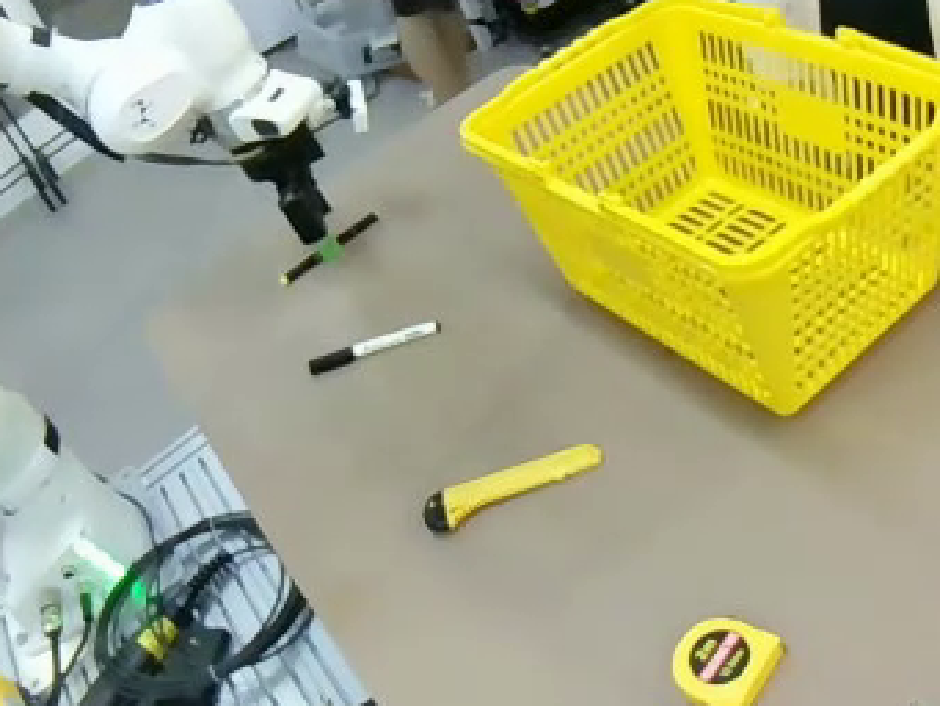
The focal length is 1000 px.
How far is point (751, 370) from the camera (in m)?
0.705
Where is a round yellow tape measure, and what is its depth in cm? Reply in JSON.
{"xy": [723, 666], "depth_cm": 60.3}
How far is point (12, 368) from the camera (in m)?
2.969
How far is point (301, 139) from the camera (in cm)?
93.7
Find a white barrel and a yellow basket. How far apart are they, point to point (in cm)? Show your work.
White barrel: at (370, 351), depth ≈ 93.8 cm
Yellow basket: at (723, 180), depth ≈ 93.7 cm
Difference across the image ≈ 37.6 cm
Depth difference = 93.8 - 93.7 = 0.1 cm
Total distance = √(difference across the image² + depth difference²) = √(37.6² + 0.1²) = 37.6 cm
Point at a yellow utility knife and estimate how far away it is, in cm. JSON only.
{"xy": [511, 489], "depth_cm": 76.4}
